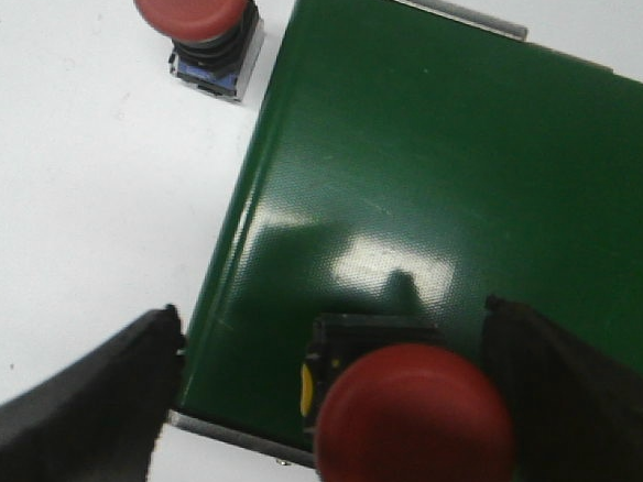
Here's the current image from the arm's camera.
How much distance separates the camera from the spot at pixel (600, 404)?
About 78 millimeters
How much distance separates the camera from the spot at pixel (13, 256)?
About 243 millimeters
How much distance separates the camera from the spot at pixel (121, 460)?
About 92 millimeters
How much distance separates the camera from the spot at pixel (394, 314)?
About 179 millimeters
How much distance separates the camera from the spot at pixel (331, 278)?
About 179 millimeters
How much distance separates the camera from the spot at pixel (206, 400)?
About 177 millimeters
